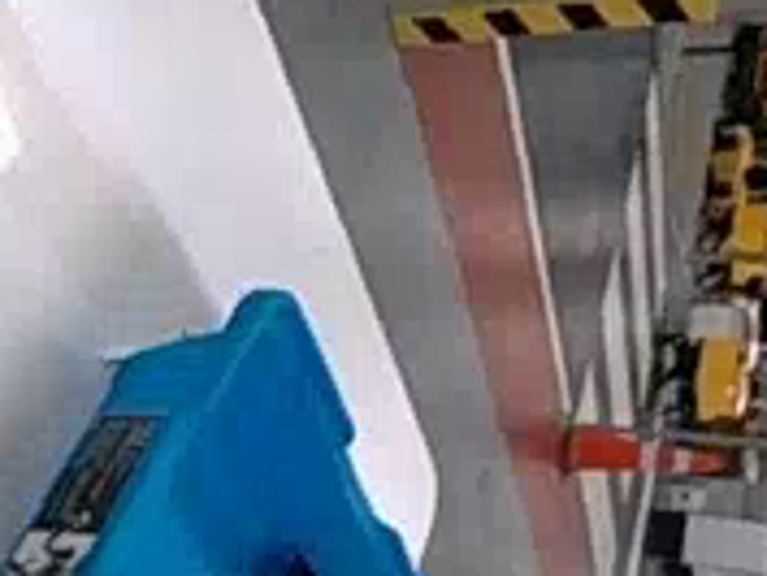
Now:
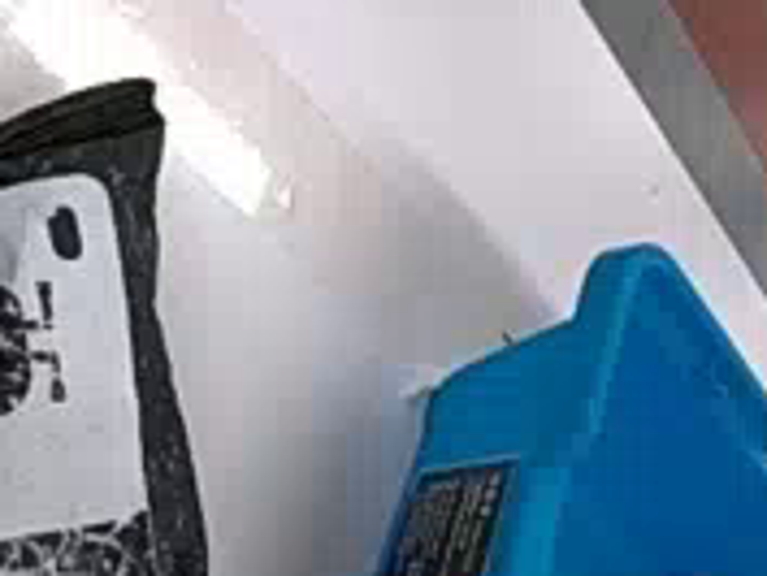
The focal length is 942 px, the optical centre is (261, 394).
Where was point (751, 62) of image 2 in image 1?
[463, 161]
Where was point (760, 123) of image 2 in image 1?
[459, 214]
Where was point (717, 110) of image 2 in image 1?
[427, 193]
